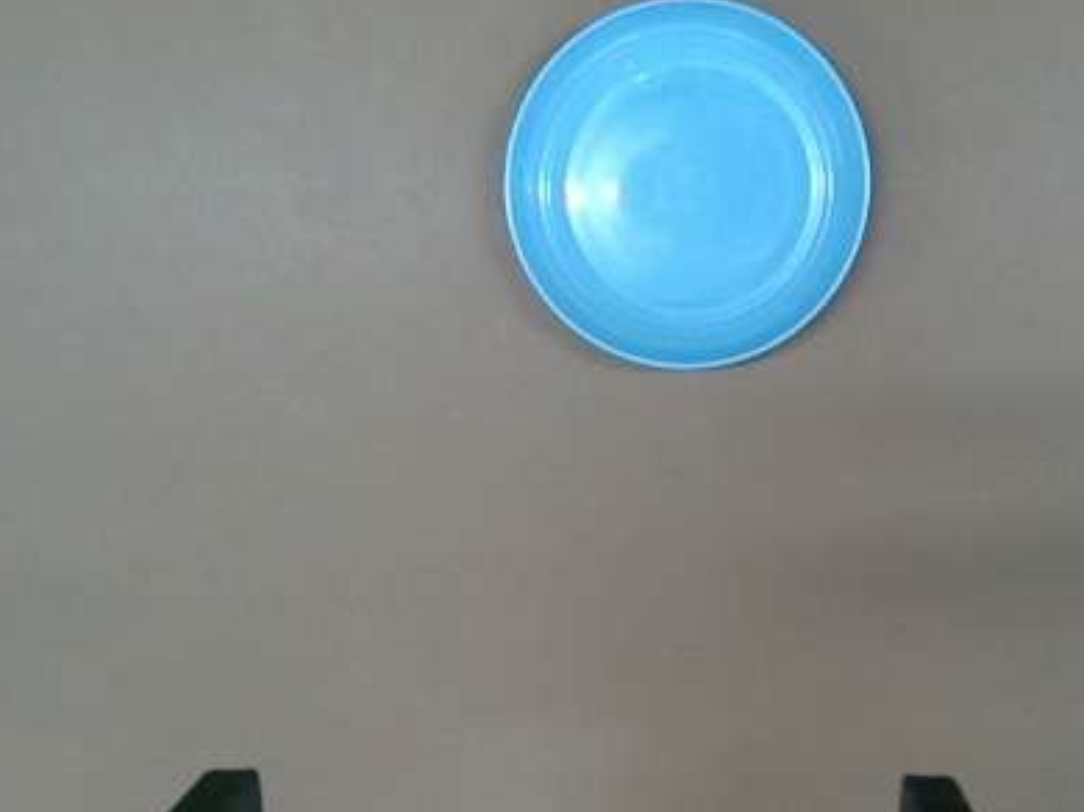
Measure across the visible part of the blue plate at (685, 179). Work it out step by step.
Actual span ≈ 19.8 cm
Edges: (507, 183), (868, 183)
Apparent span = 868 − 507 = 361 px
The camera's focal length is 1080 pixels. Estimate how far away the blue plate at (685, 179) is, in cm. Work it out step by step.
Depth = focal length × actual span ÷ apparent span = 1080 × 19.8 ÷ 361 = 59.2 cm
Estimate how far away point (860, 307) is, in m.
0.619
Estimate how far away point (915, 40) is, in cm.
59.8
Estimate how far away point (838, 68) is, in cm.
60.1
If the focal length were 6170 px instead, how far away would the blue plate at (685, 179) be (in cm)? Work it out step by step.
Depth = focal length × actual span ÷ apparent span = 6170 × 19.8 ÷ 361 = 338.4 cm
